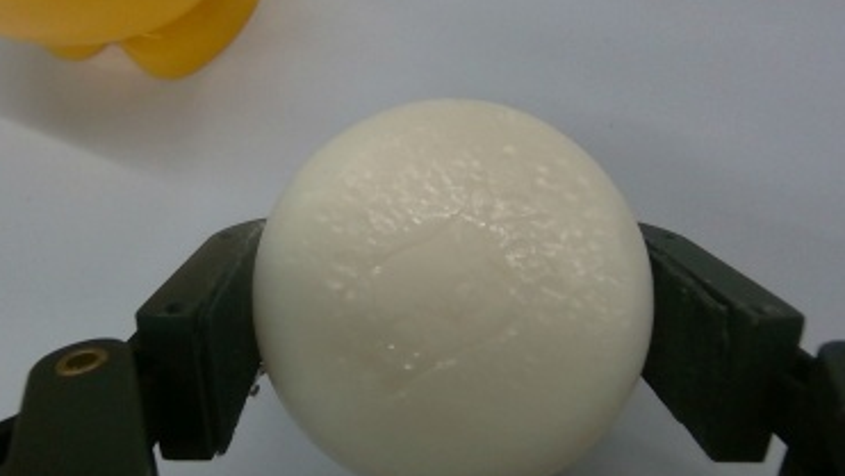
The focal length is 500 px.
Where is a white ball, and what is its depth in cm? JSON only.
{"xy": [454, 272], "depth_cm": 7.3}
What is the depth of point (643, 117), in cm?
12.9
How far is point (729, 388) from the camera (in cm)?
6.7
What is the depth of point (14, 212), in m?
0.16
